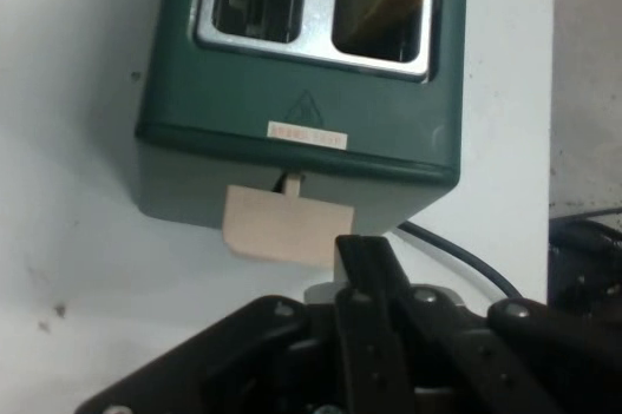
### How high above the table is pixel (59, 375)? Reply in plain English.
It's 0.0 centimetres up.

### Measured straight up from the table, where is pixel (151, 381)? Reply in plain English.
Its height is 29.7 centimetres.

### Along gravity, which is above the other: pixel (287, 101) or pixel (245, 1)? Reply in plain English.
It's pixel (287, 101).

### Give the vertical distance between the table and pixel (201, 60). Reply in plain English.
Its height is 16.5 centimetres.

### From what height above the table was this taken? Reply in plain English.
It's 41.6 centimetres up.

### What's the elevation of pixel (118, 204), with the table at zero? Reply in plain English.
Its height is 0.0 centimetres.

